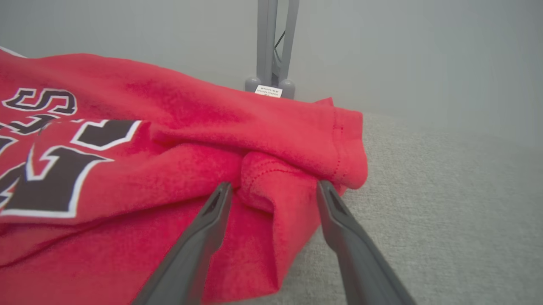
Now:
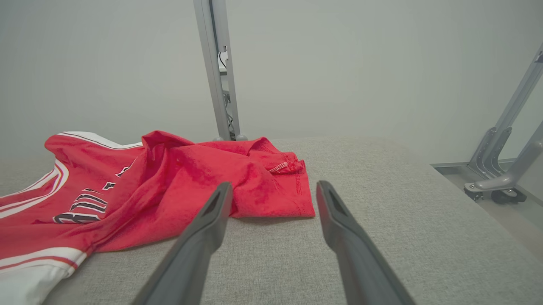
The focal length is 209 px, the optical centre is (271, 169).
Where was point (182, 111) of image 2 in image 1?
[211, 23]
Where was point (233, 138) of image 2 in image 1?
[275, 82]
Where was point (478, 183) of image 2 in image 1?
out of view
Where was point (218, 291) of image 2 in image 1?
out of view
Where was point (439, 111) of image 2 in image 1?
out of view
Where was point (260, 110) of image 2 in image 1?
[332, 46]
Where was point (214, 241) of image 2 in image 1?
on the gripper
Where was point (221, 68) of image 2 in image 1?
out of view
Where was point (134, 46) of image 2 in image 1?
out of view
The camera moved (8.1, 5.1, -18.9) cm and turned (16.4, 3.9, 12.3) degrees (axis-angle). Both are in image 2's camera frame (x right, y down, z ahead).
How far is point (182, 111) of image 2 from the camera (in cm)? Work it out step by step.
Same point in image 1: (211, 23)
Lens distortion: small
Corrected for the turn = (211, 23) rotated by (-16.4, -3.9, -12.3) degrees = (183, 111)
Parallax in x = 183 - 182 = 1 px, too small to triangulate
Estimated depth ≈ 62.2 cm
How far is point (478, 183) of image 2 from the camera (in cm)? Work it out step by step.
Same point in image 1: out of view, so can't triangulate
Estimated depth ≈ 71.7 cm
